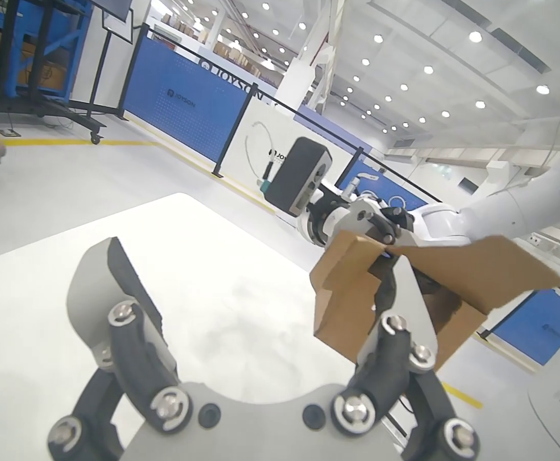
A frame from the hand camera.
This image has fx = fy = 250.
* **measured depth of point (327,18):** 444 centimetres
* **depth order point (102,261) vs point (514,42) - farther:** Point (514,42)
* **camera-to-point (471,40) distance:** 380 centimetres
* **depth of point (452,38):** 400 centimetres
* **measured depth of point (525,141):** 478 centimetres
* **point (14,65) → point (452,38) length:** 565 centimetres
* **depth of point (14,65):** 155 centimetres
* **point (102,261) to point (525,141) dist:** 696 centimetres
